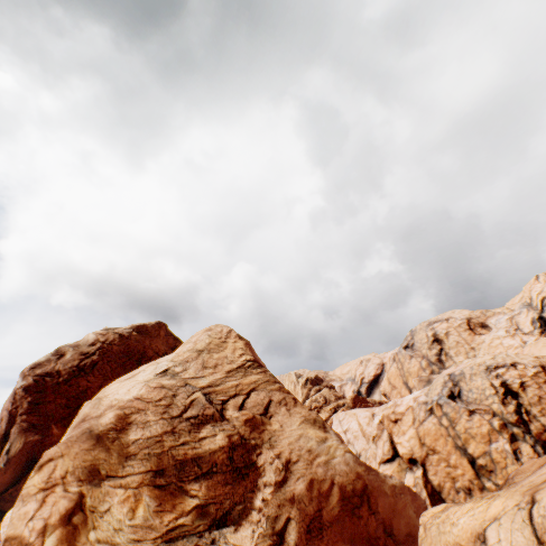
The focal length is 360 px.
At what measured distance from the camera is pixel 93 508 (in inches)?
824

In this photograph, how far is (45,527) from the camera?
66.0ft

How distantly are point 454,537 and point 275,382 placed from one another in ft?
63.6

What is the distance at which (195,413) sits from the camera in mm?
26102

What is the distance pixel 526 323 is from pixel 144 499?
8144 cm

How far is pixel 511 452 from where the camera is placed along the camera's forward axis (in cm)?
3530

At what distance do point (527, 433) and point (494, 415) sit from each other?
302cm

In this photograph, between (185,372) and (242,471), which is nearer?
(242,471)

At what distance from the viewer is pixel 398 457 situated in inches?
1839

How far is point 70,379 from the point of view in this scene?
43425 millimetres

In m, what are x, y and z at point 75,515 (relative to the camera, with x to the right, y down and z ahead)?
(-11.93, 14.69, 20.52)

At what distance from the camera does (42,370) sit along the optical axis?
43718mm

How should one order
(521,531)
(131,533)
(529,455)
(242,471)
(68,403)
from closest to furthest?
(521,531) < (131,533) < (242,471) < (529,455) < (68,403)

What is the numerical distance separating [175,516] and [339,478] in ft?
34.7

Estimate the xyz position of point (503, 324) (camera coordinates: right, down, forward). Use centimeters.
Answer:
(5021, 1174, 7928)

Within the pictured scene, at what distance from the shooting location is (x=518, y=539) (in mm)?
11602

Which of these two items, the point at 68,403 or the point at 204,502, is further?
the point at 68,403

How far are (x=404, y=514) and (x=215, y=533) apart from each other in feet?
39.6

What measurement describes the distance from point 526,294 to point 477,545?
8070 centimetres

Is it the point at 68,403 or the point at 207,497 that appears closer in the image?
the point at 207,497

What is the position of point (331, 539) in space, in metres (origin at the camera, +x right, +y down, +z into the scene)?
(3.49, 16.25, 20.96)

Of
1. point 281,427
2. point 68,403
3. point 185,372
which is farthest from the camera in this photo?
point 68,403

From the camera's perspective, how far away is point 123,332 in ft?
171
